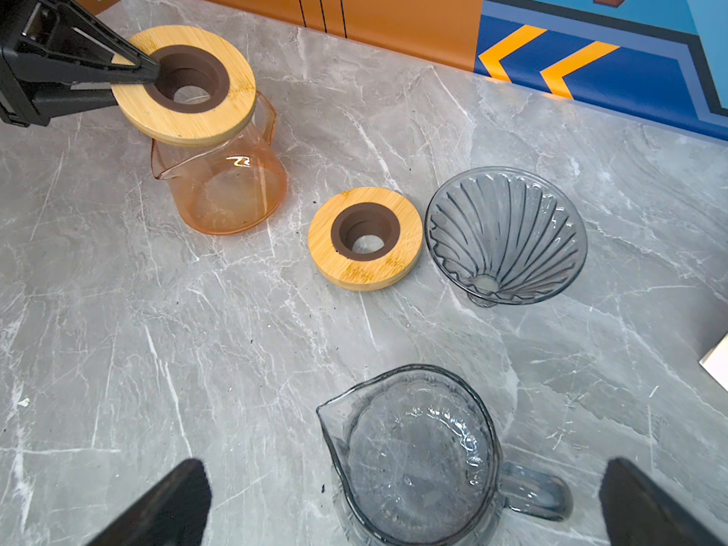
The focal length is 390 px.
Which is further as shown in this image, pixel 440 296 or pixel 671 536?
pixel 440 296

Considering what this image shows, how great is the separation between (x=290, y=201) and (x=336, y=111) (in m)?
0.14

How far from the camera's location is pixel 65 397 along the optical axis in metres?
0.33

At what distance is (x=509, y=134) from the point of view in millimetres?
418

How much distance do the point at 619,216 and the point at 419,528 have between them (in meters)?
0.31

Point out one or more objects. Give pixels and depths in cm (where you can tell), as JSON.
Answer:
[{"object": "orange carafe", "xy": [224, 186], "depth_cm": 41.5}, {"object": "grey carafe", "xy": [412, 520], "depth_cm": 25.2}, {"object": "loose ring", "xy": [365, 273]}, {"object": "grey dripper", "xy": [506, 235]}, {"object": "wooden ring", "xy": [188, 123]}]

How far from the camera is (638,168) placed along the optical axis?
0.37 meters

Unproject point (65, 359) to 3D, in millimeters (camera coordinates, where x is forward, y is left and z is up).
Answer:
(344, 234, -63)

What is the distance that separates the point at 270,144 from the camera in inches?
17.55

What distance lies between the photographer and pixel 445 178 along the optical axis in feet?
1.30

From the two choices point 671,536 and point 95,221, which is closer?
point 671,536

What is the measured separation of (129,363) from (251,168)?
201 mm

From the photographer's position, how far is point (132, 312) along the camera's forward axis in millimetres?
358

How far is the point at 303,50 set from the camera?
1.755 ft

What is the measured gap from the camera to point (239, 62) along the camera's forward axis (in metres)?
0.33

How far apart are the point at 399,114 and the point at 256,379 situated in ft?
1.03

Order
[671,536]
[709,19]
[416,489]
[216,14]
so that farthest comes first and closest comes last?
[216,14] → [709,19] → [416,489] → [671,536]

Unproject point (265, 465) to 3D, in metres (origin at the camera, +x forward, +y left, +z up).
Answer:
(0.284, 0.065, -0.124)
